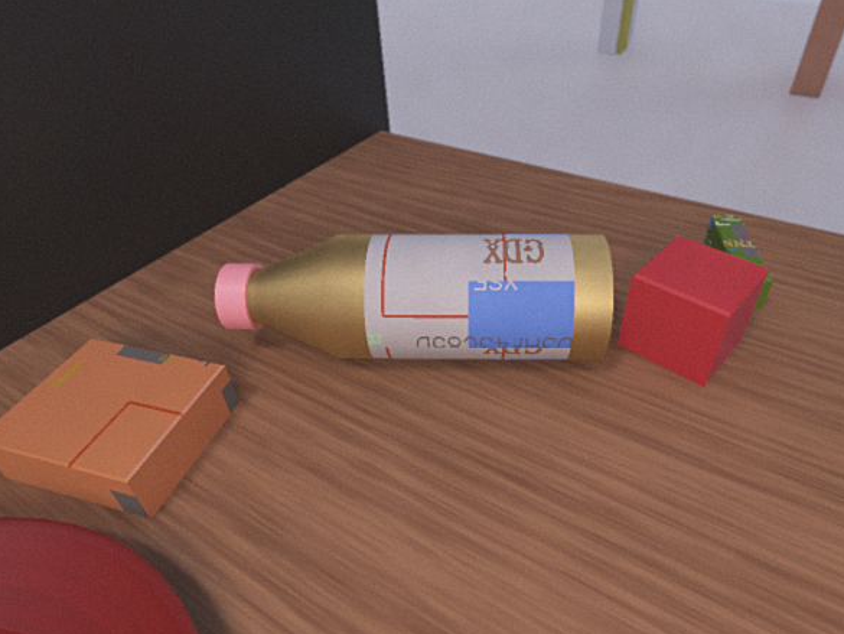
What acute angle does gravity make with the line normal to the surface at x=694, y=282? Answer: 0°
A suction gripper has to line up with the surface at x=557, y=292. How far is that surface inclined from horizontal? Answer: 48°
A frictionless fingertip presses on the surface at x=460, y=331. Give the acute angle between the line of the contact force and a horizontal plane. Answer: 7°
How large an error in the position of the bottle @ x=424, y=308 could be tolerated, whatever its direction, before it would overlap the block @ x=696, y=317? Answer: 1.2cm
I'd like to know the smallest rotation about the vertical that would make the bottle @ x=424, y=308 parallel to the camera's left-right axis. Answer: 5°
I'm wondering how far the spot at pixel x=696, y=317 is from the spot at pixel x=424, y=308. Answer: 10.9cm
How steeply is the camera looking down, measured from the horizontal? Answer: 40°
